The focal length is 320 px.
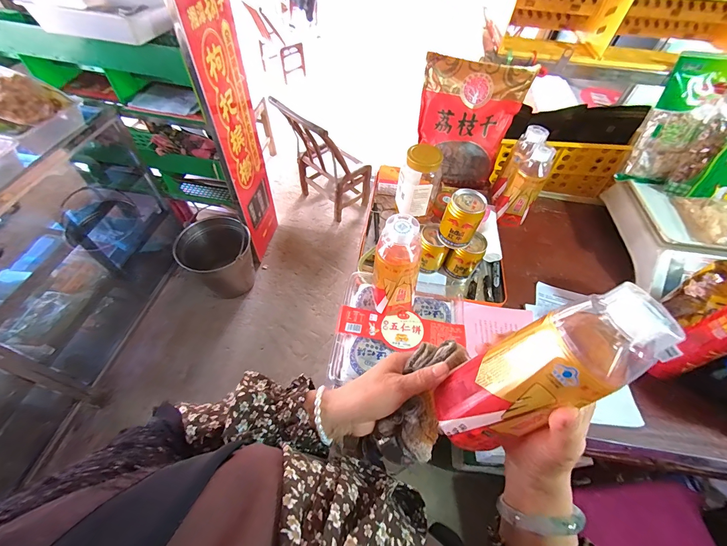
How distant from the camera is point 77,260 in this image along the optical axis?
1095mm

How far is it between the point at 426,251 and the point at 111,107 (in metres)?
1.163

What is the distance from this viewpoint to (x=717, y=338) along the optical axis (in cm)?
42.4

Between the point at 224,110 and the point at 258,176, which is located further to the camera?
the point at 258,176

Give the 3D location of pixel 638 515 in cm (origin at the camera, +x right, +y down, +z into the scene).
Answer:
(63.2, 55.7, 72.6)

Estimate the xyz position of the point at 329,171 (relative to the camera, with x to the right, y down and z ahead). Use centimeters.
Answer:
(-17.8, -53.2, 165.7)

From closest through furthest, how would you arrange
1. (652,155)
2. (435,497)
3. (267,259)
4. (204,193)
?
(652,155)
(435,497)
(204,193)
(267,259)

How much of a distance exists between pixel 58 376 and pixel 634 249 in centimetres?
158.7

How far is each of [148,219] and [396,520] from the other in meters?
1.629

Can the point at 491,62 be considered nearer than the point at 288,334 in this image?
Yes

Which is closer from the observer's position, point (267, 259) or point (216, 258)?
point (216, 258)

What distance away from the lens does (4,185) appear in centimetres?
78.2

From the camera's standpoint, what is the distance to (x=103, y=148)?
110.8 cm

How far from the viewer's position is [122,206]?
1324mm

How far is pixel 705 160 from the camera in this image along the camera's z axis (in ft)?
1.915

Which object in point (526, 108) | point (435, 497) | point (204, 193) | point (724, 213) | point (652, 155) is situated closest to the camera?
point (724, 213)

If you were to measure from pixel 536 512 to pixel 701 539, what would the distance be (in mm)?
735

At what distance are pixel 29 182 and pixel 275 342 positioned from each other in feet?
2.941

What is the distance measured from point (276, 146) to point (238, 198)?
0.892 metres

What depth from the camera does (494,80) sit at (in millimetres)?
598

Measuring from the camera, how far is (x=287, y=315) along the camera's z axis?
55.40 inches

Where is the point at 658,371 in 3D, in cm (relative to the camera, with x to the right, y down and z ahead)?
(46.2, 15.4, 49.4)

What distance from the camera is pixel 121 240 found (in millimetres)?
1360
